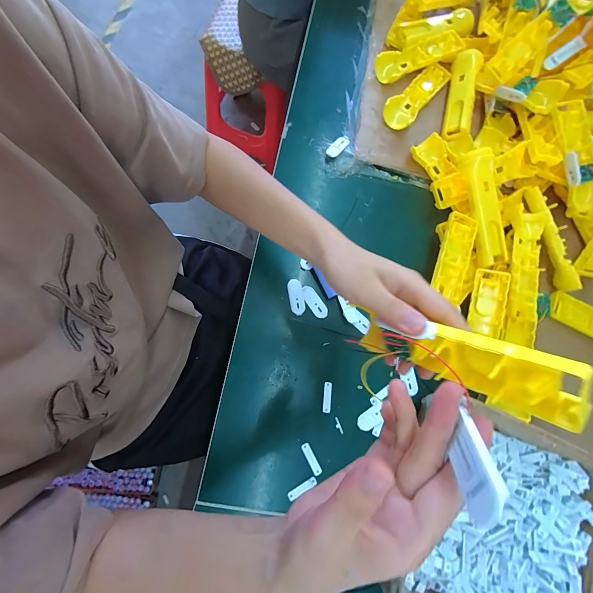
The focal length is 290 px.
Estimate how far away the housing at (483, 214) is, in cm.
42.4
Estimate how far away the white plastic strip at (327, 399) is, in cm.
38.2
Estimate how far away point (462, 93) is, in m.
0.48
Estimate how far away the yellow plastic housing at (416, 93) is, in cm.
49.3
